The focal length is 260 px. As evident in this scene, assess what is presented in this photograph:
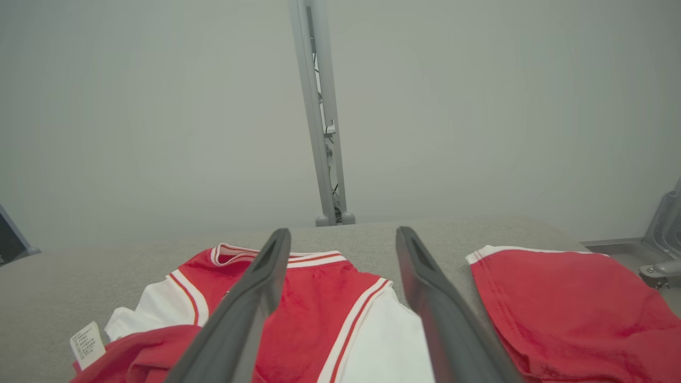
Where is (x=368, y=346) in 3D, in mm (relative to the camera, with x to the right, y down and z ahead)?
(26, 119, 233)

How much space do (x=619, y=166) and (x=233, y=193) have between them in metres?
1.057

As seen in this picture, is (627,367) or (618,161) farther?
(618,161)

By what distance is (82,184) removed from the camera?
28.11 inches

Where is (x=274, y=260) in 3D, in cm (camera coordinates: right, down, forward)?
(-2.2, 1.6, 8.7)

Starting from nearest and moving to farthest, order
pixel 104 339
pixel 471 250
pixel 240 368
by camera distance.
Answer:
pixel 240 368
pixel 104 339
pixel 471 250

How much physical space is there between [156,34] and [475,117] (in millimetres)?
755

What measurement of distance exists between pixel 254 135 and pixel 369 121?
0.290 m

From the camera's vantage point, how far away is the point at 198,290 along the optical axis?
1.031 feet

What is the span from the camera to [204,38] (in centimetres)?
56.7

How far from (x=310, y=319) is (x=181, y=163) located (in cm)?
63.1

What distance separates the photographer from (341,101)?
62.8 centimetres

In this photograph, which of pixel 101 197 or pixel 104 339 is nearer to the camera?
pixel 104 339

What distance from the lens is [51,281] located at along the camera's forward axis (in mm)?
389

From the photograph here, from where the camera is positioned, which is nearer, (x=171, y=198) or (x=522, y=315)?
(x=522, y=315)

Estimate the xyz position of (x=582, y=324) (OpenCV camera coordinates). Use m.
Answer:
(0.199, 0.092, 0.207)

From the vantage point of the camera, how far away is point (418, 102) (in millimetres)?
623

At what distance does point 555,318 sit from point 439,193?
0.543 meters

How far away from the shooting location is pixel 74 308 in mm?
321

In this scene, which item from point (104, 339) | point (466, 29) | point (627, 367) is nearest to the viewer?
point (627, 367)

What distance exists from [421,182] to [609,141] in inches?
19.35

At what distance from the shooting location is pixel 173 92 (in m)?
0.617

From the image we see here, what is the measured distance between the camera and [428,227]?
429mm
